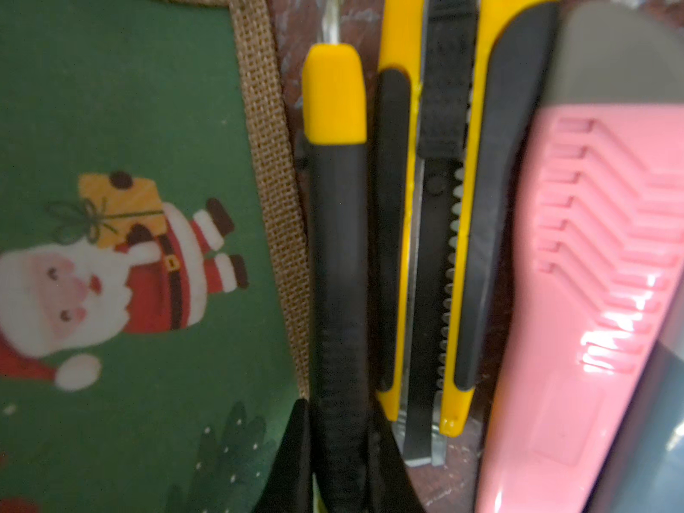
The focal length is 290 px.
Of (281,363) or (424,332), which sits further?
(281,363)

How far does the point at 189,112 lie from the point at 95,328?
2.44 inches

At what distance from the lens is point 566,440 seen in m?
0.076

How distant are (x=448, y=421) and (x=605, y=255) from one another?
0.196 feet

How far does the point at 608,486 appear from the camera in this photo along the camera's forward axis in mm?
76

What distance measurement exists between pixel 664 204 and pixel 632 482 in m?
0.066

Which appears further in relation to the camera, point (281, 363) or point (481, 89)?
point (281, 363)

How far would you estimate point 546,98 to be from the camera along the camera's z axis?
0.205 feet

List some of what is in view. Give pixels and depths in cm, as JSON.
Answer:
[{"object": "art knife", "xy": [336, 222], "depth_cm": 6.6}, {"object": "pink cutter", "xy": [606, 266], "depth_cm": 6.4}, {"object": "pouch", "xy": [118, 133], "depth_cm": 7.7}, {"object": "yellow-black cutter", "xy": [428, 222], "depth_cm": 7.6}]

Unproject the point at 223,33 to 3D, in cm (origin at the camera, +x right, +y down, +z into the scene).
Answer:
(-3.8, -6.7, 9.3)

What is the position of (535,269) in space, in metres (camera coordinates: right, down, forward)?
(0.048, 0.003, 0.070)

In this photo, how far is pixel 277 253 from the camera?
4.08 inches

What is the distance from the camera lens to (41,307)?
0.063m

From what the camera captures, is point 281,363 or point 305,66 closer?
point 305,66

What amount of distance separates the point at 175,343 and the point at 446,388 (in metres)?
0.081

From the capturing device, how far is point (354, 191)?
2.56 inches

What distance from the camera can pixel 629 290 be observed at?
0.063 m

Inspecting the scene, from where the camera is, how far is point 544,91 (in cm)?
6.2
